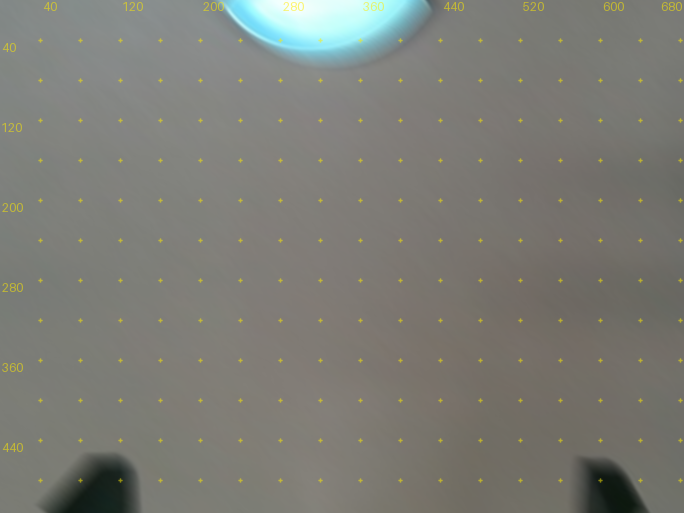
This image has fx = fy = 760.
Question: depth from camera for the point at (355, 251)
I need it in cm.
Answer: 62.0 cm.

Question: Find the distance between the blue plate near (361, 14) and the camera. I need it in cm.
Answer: 56.9 cm.

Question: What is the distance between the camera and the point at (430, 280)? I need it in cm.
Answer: 61.6 cm.

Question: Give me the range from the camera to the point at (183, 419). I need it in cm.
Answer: 68.0 cm.

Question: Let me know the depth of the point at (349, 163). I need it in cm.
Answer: 60.3 cm.

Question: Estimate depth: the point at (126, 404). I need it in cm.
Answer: 68.5 cm.

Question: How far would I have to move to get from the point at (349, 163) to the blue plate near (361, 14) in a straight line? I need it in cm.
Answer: 11.5 cm.

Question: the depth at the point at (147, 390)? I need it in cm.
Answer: 67.8 cm.

